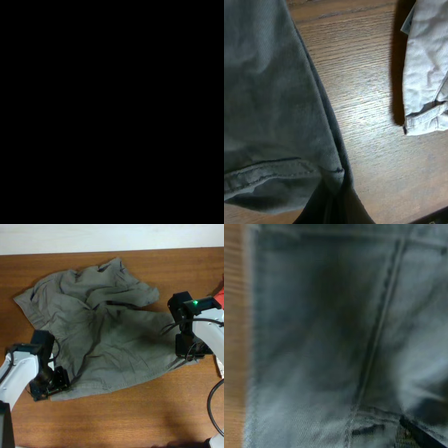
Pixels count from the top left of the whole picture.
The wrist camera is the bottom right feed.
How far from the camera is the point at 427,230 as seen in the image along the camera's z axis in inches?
2.89

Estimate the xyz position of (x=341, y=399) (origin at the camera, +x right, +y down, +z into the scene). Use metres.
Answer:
(0.002, 0.026, 0.107)

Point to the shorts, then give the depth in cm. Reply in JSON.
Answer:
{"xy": [374, 318], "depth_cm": 8.8}

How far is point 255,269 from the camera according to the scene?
0.074 m

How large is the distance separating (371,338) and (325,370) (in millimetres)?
21

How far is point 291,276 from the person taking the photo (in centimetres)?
7.7

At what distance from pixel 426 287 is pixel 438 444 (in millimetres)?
46

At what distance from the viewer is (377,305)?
0.280 ft

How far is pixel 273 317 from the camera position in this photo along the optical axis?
84 millimetres

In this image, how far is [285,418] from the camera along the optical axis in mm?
111

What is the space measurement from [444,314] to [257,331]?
63mm

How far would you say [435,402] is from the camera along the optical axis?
0.114m

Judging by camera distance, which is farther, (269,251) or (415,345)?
(415,345)

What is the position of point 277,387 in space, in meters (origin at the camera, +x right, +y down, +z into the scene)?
(-0.024, 0.021, 0.101)

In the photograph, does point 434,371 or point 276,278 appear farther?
point 434,371

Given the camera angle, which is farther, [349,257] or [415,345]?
[415,345]

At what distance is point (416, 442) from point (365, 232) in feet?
0.203

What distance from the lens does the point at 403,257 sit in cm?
7.7
